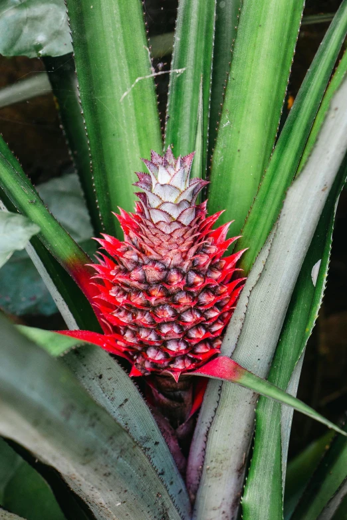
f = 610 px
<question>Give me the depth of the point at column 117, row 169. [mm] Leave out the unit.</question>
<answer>495</answer>
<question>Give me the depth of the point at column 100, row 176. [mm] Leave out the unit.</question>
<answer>491</answer>
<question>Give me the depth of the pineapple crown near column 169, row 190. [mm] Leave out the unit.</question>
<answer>415</answer>
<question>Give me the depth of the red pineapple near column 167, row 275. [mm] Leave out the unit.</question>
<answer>417</answer>
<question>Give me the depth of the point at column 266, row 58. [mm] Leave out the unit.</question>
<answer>445</answer>
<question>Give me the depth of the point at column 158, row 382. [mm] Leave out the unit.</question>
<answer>475</answer>
